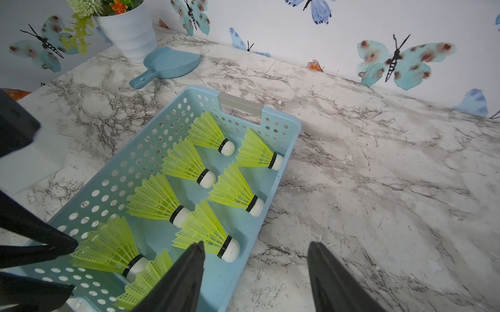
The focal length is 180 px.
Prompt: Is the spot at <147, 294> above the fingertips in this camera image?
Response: no

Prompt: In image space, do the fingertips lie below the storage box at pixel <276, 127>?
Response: yes

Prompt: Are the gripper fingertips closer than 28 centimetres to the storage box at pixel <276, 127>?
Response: yes

